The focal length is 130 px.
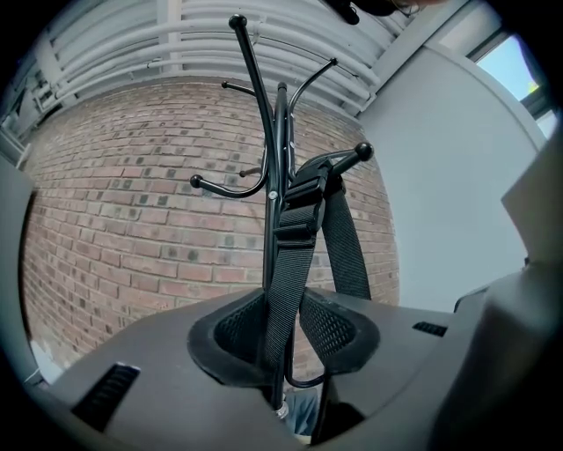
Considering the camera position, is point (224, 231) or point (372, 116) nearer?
point (224, 231)

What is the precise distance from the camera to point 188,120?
48.9 centimetres

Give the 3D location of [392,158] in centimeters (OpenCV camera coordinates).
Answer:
(88.8, -52.0, 80.9)

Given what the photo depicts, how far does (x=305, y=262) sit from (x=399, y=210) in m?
1.065

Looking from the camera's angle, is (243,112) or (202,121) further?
(243,112)

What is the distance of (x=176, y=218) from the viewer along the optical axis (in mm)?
390

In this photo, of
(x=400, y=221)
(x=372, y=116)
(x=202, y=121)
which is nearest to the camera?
(x=202, y=121)

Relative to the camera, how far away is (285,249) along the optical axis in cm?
11.4

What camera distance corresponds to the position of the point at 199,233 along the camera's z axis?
1.333ft

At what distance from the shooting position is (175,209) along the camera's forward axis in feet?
1.298

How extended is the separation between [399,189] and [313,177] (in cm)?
107.4

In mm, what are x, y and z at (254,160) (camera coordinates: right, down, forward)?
(-116, -279, 543)

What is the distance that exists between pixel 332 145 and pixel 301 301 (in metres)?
0.940

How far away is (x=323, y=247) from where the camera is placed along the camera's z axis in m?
0.545

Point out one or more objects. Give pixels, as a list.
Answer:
- wall (132, 221)
- coat rack (280, 133)

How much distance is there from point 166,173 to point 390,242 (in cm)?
124.8

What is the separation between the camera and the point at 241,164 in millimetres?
519

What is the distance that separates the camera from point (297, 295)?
0.320 ft
